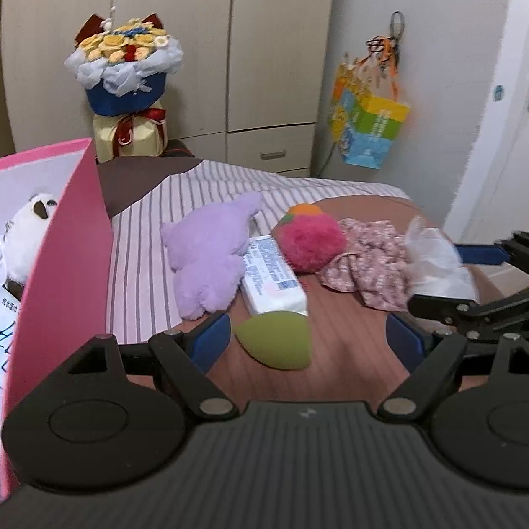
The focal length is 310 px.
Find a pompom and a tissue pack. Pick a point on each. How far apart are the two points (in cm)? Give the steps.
Pompom: at (312, 244), depth ≈ 24.6 cm
Tissue pack: at (270, 273), depth ≈ 24.6 cm
Offset across the image ≈ 4.0 cm
Depth offset = 24.6 - 24.6 = 0.0 cm
Straight-line distance = √(offset across the image² + depth offset²) = √(4.0² + 0.0²) = 4.0 cm
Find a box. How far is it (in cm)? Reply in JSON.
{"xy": [67, 252], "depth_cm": 14.5}
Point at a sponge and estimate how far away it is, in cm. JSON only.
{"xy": [275, 341], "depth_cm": 18.9}
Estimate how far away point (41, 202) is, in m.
0.189
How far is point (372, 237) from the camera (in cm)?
28.0
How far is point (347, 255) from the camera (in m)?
0.265
